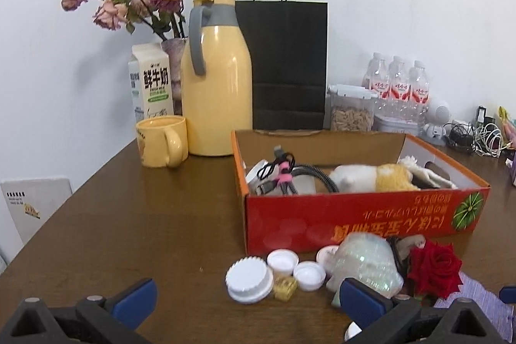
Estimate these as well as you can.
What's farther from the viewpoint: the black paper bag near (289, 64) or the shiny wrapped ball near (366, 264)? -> The black paper bag, by depth.
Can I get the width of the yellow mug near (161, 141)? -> Something like 9.2 cm.
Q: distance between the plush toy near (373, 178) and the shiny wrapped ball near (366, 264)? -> Best guess: 18.5 cm.
